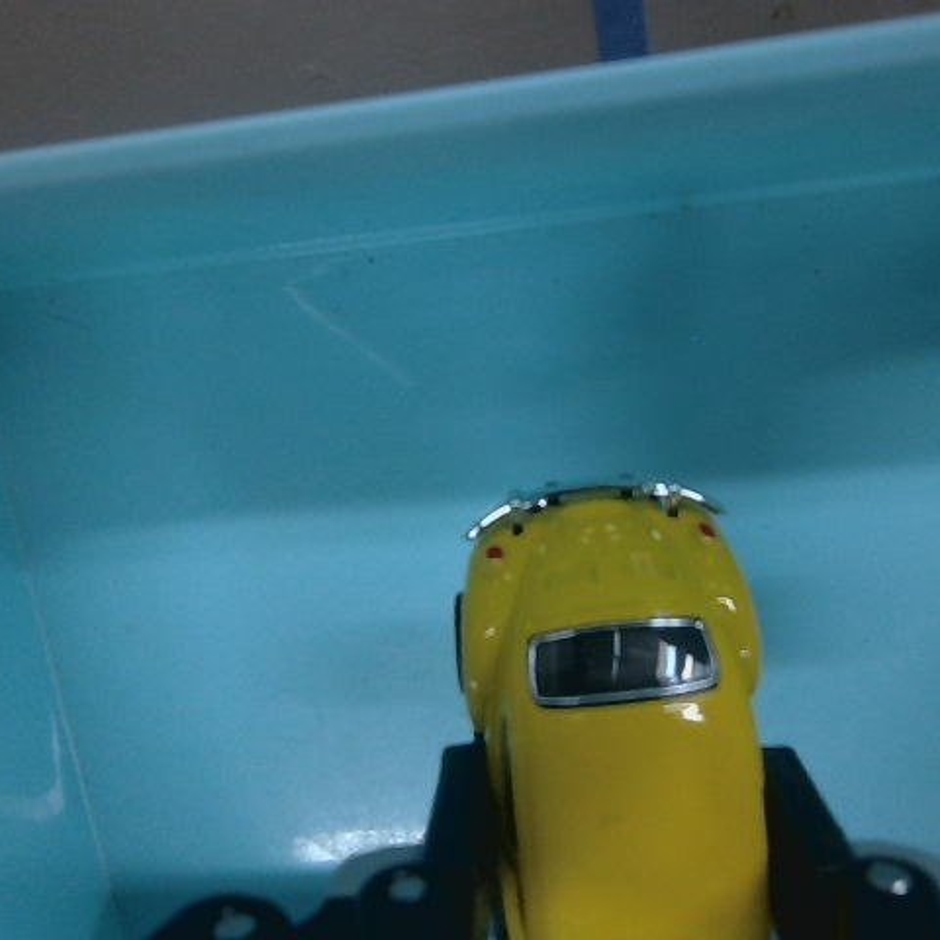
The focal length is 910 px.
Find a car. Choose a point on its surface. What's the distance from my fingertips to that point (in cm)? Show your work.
Where the fingertips would meet: pixel (621, 804), depth ≈ 16.0 cm
Car: pixel (611, 647), depth ≈ 12.5 cm
Forward = object depth - fingertip depth = 12.5 - 16.0 = -3.5 cm
Right of the fingertips ≈ -0.4 cm
Down from the fingertips ≈ -3.5 cm
Straight-line distance = sqrt(forward^2 + right^2 + down^2) = sqrt((-3.5)^2 + (-0.4)^2 + (-3.5)^2) = 5.0 cm
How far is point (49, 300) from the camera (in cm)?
21.1
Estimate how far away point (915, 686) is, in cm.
20.7
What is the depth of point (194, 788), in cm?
23.6
